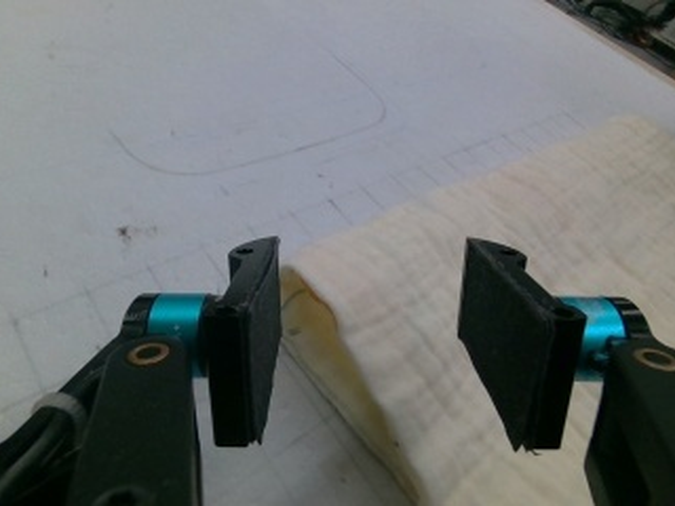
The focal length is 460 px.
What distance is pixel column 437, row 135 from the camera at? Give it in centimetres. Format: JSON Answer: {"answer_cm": 25.4}
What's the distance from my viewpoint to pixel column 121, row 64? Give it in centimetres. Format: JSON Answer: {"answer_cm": 21.7}
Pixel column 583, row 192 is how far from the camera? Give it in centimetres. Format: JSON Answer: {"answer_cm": 25.5}
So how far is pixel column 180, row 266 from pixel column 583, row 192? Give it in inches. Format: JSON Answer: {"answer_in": 8.6}
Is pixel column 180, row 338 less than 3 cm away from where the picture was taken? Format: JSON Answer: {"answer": false}
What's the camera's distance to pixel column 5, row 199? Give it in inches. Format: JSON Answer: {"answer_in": 5.9}
